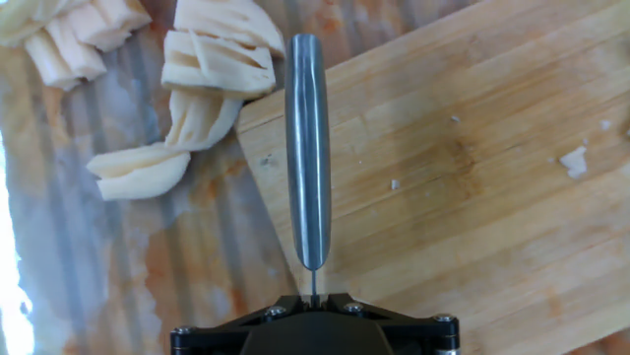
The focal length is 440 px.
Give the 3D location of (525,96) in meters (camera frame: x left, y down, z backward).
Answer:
(-0.139, -0.059, -0.302)

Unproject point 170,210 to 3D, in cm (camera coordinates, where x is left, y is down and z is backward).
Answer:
(11.0, 2.0, -32.9)

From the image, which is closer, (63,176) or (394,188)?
(394,188)

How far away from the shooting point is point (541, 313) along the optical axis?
29.6 centimetres

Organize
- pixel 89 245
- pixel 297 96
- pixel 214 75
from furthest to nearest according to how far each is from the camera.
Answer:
pixel 89 245, pixel 214 75, pixel 297 96

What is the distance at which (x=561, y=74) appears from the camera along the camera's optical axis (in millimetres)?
301

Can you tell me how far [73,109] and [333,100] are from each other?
19.7 centimetres

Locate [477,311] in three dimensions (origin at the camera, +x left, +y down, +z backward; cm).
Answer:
(-10.6, 8.5, -29.8)

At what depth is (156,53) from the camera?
335 millimetres

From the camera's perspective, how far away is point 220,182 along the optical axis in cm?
32.8

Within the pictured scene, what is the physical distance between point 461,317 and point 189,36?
25.3 cm

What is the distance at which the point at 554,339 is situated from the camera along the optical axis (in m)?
0.295

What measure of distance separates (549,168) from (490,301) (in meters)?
0.097

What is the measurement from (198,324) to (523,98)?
278 millimetres

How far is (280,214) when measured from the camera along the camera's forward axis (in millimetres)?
307

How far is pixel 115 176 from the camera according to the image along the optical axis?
309 millimetres

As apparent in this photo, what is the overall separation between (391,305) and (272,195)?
4.33 inches

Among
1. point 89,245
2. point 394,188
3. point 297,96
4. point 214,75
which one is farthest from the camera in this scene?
point 89,245

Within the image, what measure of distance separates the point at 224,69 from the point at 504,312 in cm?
24.3

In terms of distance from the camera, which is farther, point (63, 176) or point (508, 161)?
point (63, 176)

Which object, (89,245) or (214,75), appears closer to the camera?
(214,75)

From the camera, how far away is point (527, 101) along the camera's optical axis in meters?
0.302

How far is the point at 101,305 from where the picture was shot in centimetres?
32.9
